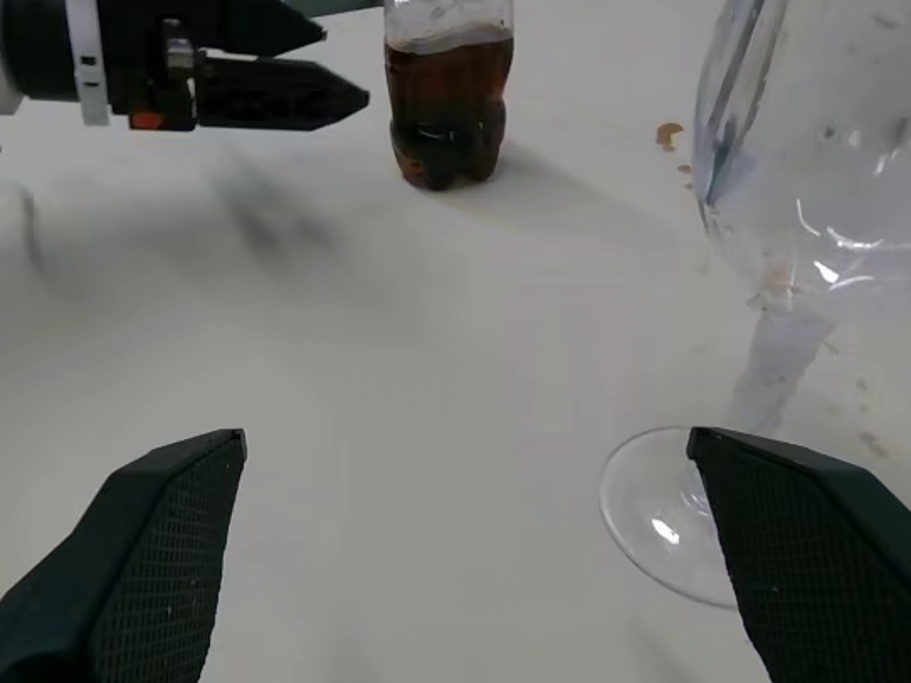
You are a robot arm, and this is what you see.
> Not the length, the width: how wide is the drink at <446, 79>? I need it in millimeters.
58 millimeters.
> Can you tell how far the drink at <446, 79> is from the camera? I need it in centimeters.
31.9 centimeters.
